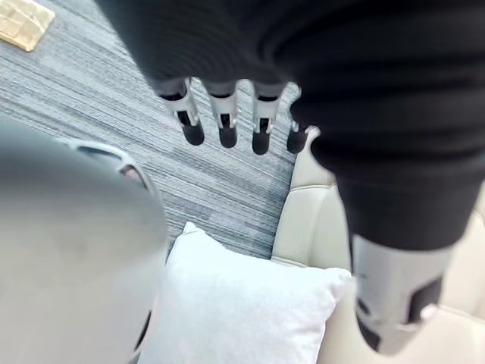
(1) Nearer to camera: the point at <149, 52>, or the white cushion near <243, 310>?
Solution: The point at <149, 52>
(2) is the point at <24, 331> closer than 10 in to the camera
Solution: Yes
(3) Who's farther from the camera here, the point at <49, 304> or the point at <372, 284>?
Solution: The point at <49, 304>
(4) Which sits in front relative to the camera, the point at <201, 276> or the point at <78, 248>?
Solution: The point at <78, 248>
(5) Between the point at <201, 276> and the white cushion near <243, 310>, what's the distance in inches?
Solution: 4.6 in
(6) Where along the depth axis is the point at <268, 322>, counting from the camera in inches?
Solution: 12.9 in
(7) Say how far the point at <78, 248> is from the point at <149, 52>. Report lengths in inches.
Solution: 6.0 in
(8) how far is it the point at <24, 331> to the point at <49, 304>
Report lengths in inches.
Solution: 0.7 in
